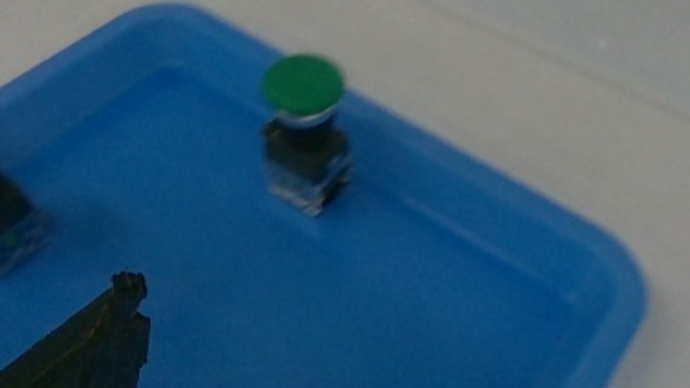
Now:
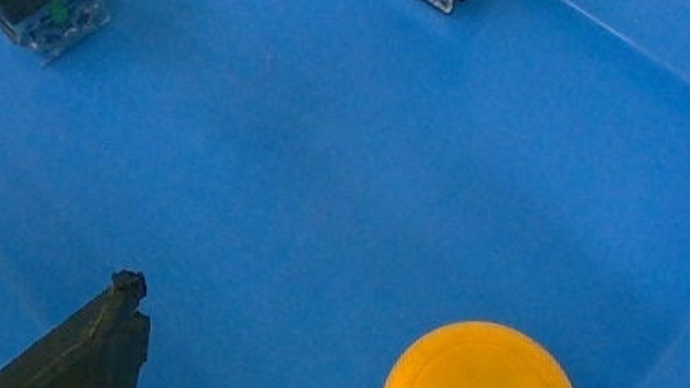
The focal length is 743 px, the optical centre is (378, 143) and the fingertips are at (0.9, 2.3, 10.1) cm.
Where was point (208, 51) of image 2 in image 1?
[129, 258]
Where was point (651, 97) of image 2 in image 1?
[471, 268]
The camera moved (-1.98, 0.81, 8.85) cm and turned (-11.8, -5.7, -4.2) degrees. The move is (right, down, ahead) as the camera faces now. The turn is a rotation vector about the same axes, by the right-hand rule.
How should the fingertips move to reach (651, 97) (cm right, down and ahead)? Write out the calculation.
Match in image 1: (471, 268)
Lens distortion: small
With the camera's turn undone = (471, 268) rotated by (11.8, 5.7, 4.2) degrees = (542, 124)
Parallax in x = 542 - 651 = -109 px
Pixels from centre = 542 - 378 = 164 px
Depth = (focal length * move right - pixels from centre * move ahead) / parallax = (743 * (-1.98) - 164 * 8.85) / (-109) = (-1471.14 - 1451.4) / (-109) = -2922.54 / (-109) = 26.8 cm
Right of the camera = (x - centre x) * depth / focal length = (651 - 378) * 26.8 / 743 = 9.8 cm
Down from the camera = (y - centre y) * depth / focal length = (97 - 143) * 26.8 / 743 = -1.7 cm
Offset = (right, down, depth) - fingertips = (9.8, -1.7, 26.8) - (0.9, 2.3, 10.1) = (8.9, -4.0, 16.7) cm
Between the fingers? no
